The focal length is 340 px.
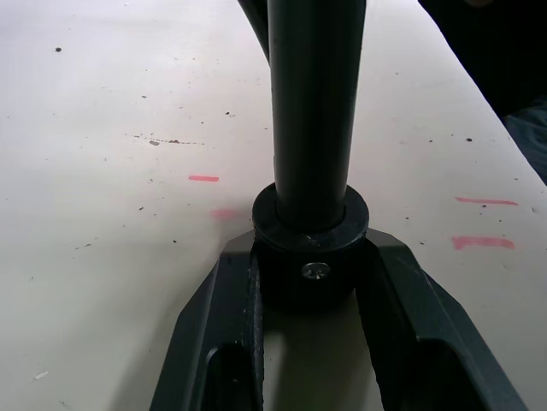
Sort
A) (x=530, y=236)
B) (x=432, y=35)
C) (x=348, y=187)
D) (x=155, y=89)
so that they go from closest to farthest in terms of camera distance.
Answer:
(x=348, y=187) < (x=530, y=236) < (x=155, y=89) < (x=432, y=35)

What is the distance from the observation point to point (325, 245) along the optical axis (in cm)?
7.3

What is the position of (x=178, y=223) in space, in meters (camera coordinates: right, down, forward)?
(-0.030, 0.006, 0.108)

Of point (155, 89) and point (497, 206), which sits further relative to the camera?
point (155, 89)

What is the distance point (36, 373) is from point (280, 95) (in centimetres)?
8.3

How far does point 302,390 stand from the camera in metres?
0.08

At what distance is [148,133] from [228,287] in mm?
95

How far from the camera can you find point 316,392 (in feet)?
0.25

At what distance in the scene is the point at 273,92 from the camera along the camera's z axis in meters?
0.07

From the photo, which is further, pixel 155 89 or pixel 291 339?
pixel 155 89

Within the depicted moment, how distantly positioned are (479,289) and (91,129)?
0.15 meters

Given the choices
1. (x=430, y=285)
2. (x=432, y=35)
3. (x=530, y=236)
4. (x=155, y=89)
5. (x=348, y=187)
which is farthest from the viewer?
(x=432, y=35)

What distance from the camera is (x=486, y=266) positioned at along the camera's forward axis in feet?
0.33

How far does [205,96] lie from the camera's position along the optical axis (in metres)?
0.16

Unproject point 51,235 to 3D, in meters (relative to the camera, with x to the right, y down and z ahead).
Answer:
(-0.068, 0.009, 0.103)

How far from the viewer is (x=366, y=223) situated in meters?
0.08

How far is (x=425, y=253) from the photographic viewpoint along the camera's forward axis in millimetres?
103

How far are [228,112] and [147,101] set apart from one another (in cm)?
3.8

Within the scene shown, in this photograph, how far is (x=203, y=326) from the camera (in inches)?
2.41

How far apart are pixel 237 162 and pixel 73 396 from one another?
8.4cm

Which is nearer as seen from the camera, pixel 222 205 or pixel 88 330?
pixel 88 330

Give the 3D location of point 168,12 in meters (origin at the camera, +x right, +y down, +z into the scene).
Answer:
(-0.068, -0.125, 0.218)

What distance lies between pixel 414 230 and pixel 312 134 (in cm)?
6.2
